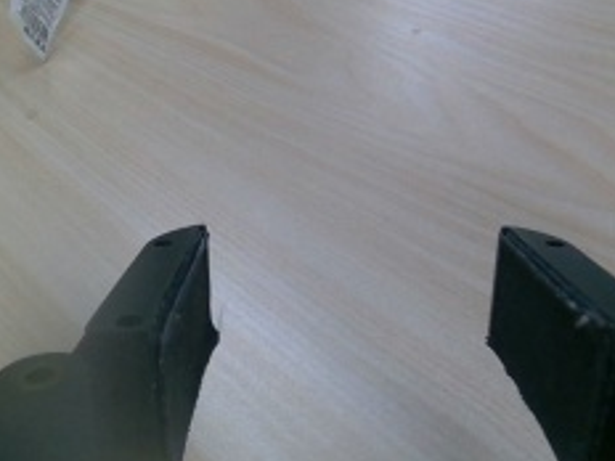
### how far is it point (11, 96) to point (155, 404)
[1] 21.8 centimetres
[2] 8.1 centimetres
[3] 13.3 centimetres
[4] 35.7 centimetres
1

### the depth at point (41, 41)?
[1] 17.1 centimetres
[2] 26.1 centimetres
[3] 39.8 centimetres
2

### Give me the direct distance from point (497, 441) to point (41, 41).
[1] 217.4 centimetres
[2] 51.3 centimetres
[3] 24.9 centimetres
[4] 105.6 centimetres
3

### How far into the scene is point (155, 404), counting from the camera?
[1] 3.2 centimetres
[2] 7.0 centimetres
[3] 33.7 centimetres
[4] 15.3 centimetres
2

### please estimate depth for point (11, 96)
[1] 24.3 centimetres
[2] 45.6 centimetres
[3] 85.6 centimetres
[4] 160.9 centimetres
1

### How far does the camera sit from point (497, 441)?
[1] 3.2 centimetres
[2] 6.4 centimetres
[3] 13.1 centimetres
3

